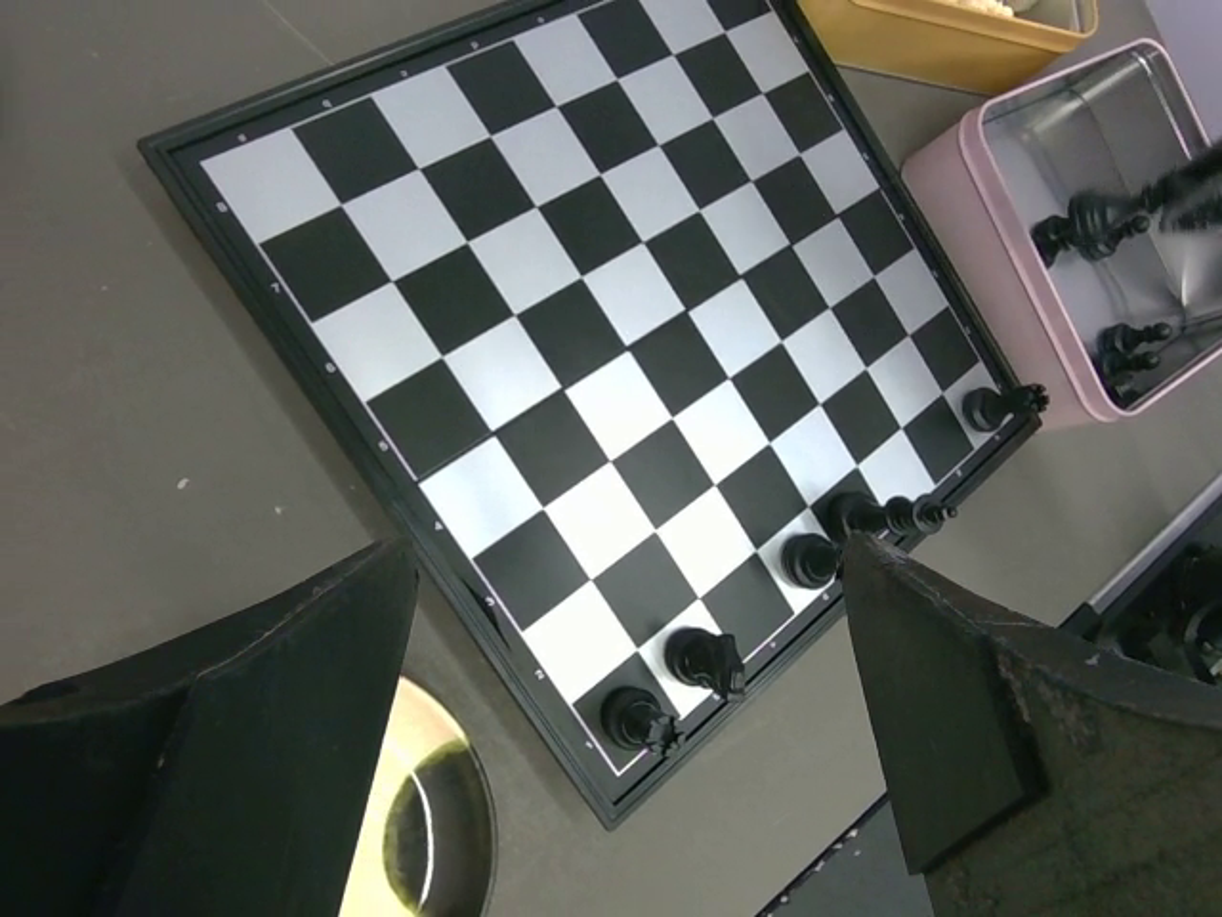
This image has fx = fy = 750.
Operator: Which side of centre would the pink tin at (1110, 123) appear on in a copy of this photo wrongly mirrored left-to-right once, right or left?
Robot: left
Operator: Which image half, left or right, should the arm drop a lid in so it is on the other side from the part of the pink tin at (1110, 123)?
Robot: left
